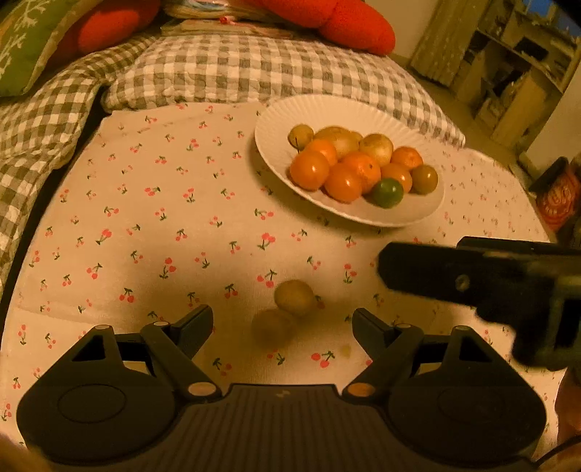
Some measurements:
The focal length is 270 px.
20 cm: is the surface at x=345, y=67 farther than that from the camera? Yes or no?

yes

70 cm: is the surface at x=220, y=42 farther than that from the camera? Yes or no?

no

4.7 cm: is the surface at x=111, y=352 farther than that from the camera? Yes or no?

yes

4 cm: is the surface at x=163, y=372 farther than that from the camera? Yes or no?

yes

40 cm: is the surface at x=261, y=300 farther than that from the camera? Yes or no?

no

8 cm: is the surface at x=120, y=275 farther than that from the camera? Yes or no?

yes

